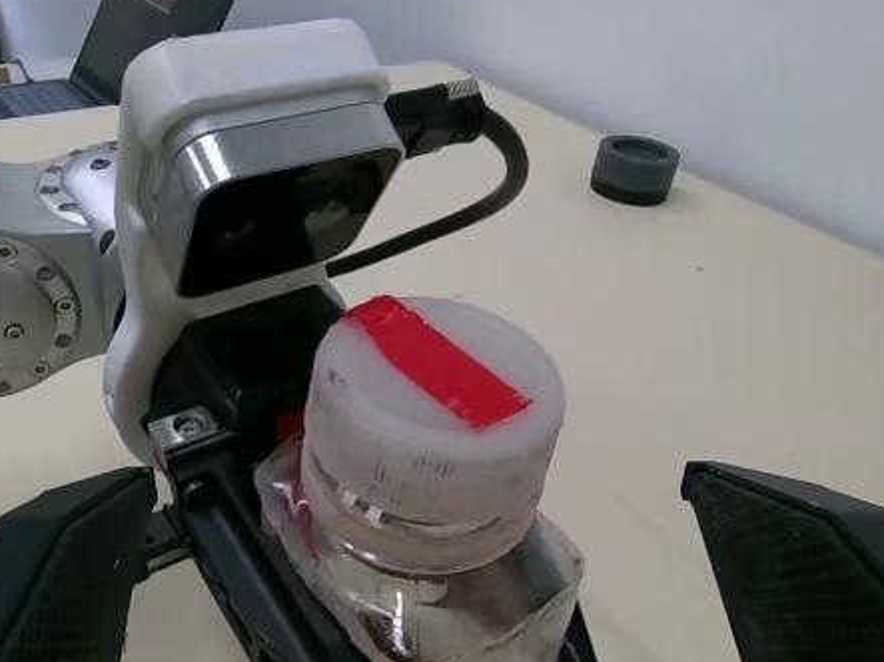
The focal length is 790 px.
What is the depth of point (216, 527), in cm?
15.4
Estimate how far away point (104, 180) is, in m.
0.223
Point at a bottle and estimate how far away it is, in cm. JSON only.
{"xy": [400, 507], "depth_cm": 11.5}
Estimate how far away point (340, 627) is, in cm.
13.4
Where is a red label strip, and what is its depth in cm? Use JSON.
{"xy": [414, 345], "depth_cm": 12.3}
